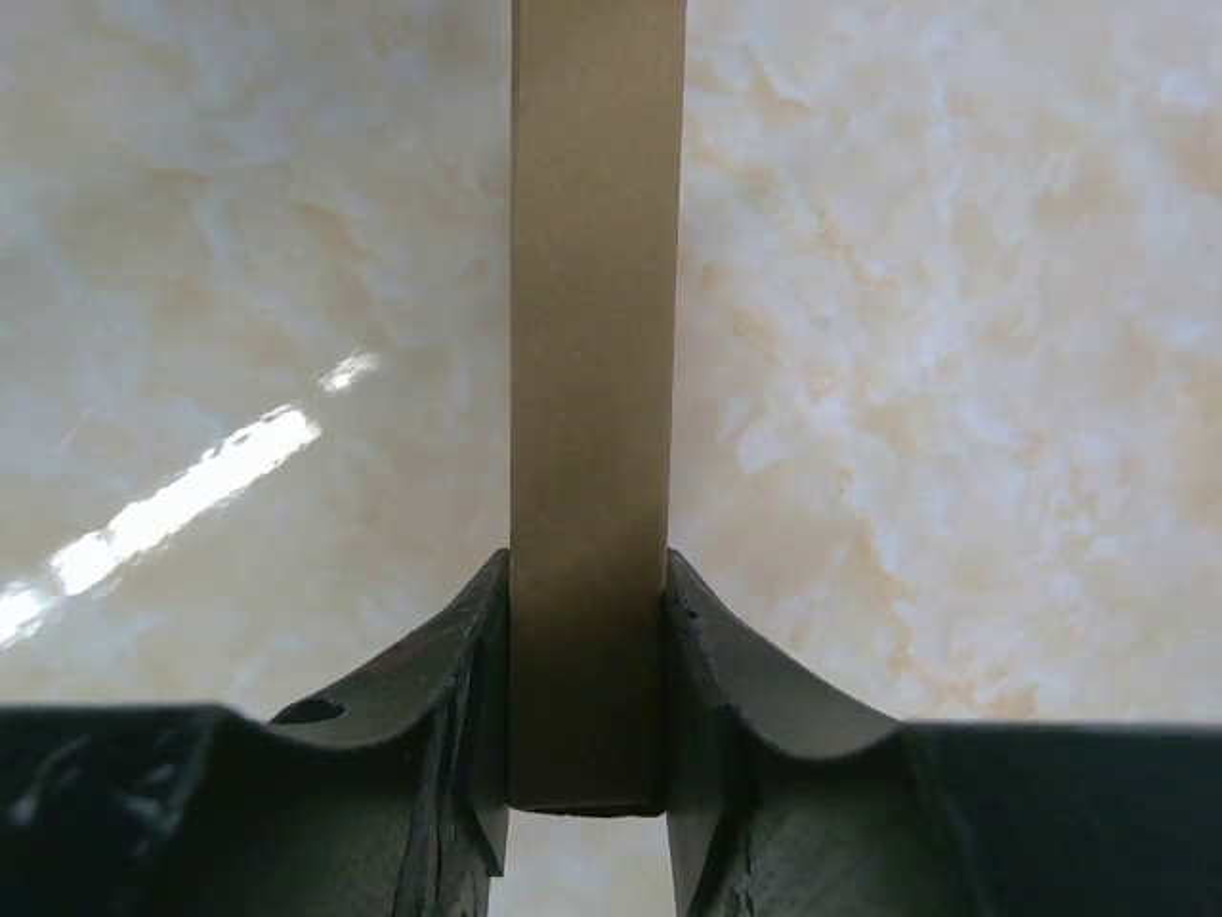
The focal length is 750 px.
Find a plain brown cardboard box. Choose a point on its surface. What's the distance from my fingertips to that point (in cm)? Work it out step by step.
Where the fingertips would meet: pixel (592, 566), depth ≈ 14.9 cm
Plain brown cardboard box: pixel (596, 62), depth ≈ 10.6 cm
Forward = object depth - fingertip depth = 10.6 - 14.9 = -4.3 cm
Right of the fingertips ≈ 0.2 cm
Down from the fingertips ≈ -7.7 cm
Distance = √(forward² + right² + down²) = √((-4.3)² + 0.2² + (-7.7)²) = 8.8 cm
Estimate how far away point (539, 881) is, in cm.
20.8
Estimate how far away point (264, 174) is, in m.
0.176
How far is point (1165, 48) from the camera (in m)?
0.254
